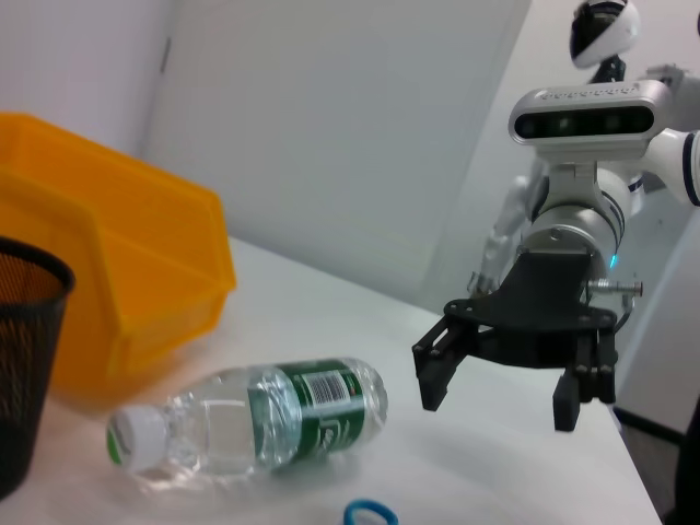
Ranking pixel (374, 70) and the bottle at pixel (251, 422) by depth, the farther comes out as pixel (374, 70).
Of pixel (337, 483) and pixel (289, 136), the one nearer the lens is pixel (337, 483).
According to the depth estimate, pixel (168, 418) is 34.4 cm from the camera.
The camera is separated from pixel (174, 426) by 34.3 cm.
